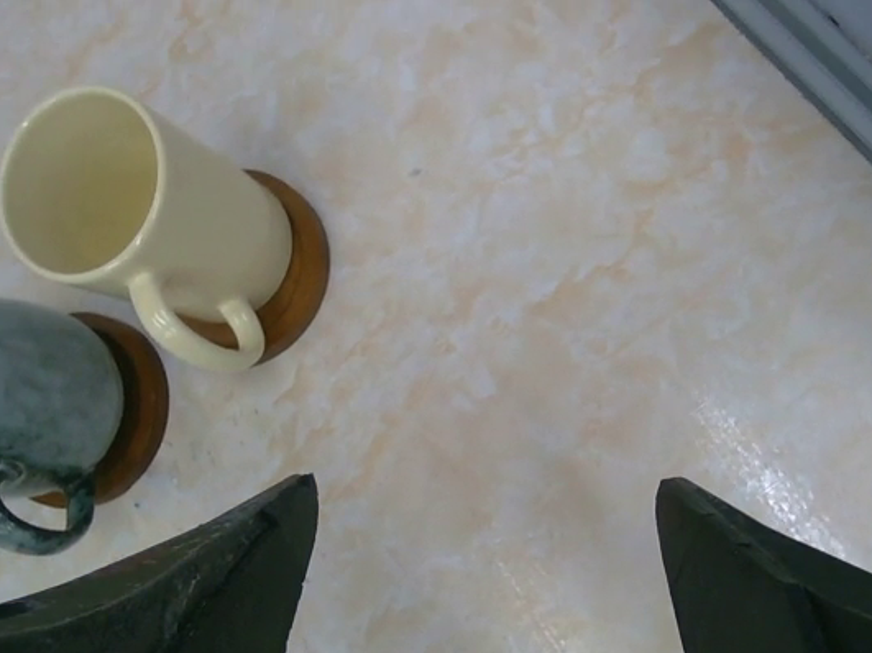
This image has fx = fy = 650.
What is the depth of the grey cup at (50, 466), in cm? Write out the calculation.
Real span ≈ 11.5 cm
Opposite edges: (50, 310), (50, 553)
Span in pixels = 553 - 310 = 243 px
Depth = focal length * real span / span in pixels = 650 * 11.5 / 243 = 30.8 cm
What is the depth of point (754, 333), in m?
0.296
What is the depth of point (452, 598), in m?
0.309
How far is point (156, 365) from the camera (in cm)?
35.3
